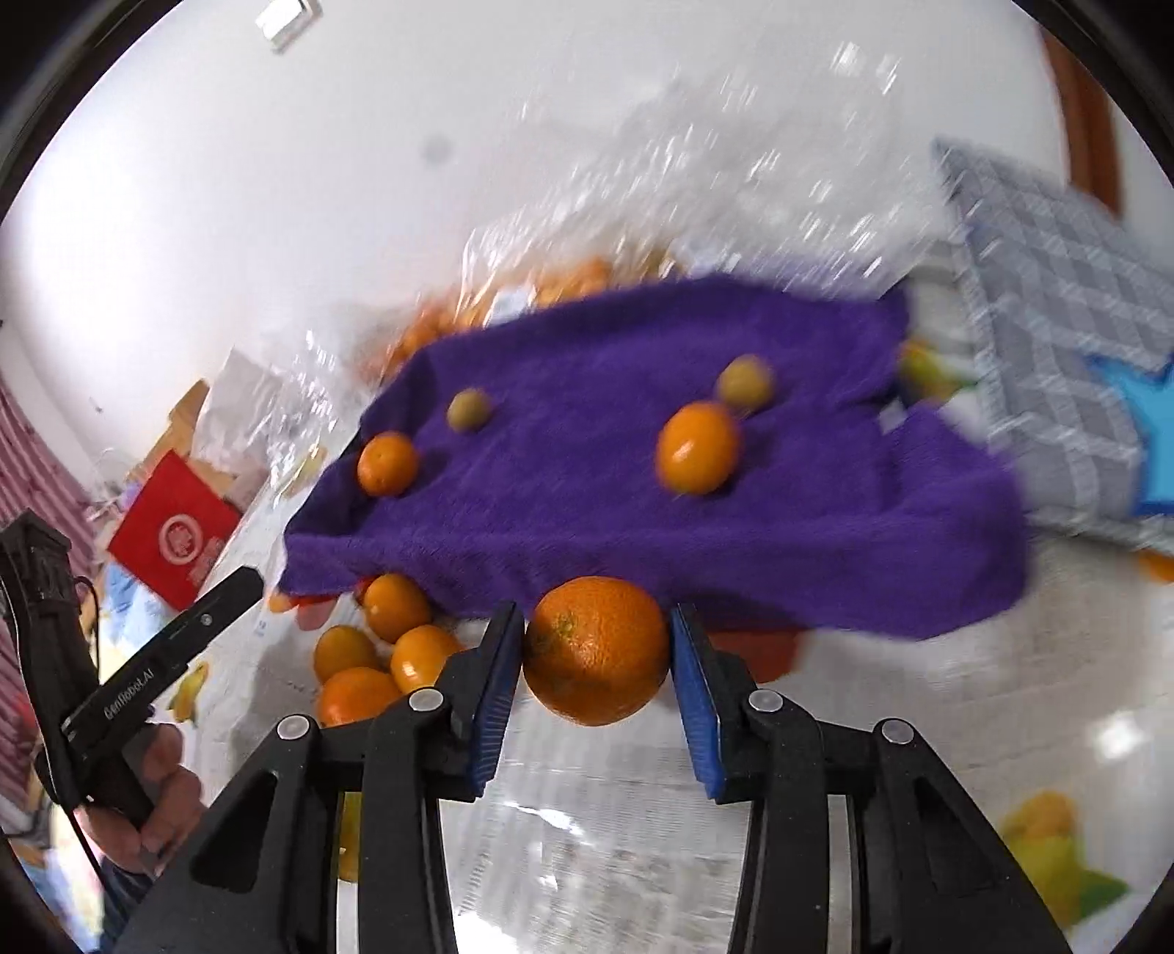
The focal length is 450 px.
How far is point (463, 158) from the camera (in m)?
0.37
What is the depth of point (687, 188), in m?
0.27
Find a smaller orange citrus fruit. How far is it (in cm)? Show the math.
Pixel: (698, 445)
Edges: (698, 402), (698, 494)
Apparent span = 494 - 402 = 92 px
Physical span ≈ 3.7 cm
Depth = focal length × physical span / apparent span = 450 × 3.7 / 92 = 18.1 cm
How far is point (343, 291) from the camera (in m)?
0.52
